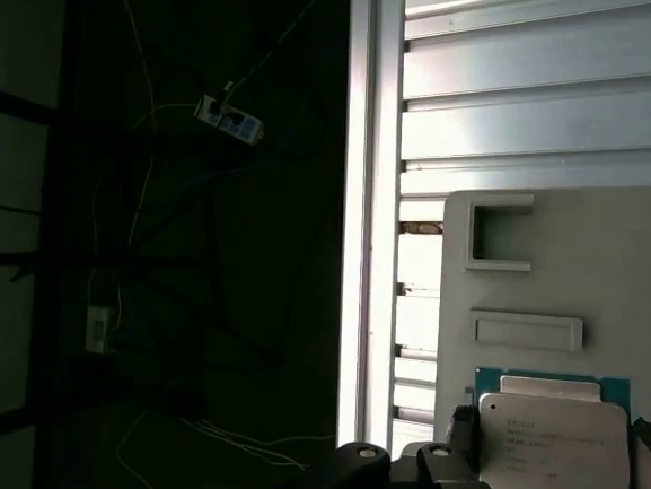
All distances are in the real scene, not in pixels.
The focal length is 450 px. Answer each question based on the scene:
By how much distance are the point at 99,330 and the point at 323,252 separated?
2.436 ft

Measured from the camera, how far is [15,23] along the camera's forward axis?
49.24 inches

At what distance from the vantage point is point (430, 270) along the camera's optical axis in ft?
0.849

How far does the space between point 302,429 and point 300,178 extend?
2.062 ft

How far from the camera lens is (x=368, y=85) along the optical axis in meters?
0.272

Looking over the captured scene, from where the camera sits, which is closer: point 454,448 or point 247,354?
point 454,448

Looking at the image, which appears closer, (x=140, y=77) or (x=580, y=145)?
(x=580, y=145)

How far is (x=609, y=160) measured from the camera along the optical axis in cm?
22.5

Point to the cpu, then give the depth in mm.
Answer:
(552, 434), 133 mm

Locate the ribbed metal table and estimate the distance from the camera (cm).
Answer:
[539,79], 23.6 cm

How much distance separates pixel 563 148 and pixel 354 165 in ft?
0.366

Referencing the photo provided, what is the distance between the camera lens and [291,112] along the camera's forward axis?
114.6 cm

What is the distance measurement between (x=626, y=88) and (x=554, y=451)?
0.184 m

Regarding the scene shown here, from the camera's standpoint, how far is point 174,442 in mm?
1227

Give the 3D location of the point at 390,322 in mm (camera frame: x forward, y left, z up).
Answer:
(259, -38, -45)

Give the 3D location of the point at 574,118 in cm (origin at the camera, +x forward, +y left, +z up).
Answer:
(23.0, -12.6, 6.4)

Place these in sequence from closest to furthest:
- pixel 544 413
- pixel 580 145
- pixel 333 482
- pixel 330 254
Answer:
1. pixel 333 482
2. pixel 544 413
3. pixel 580 145
4. pixel 330 254

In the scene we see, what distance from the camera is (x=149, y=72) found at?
4.244ft

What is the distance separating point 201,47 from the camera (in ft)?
4.084
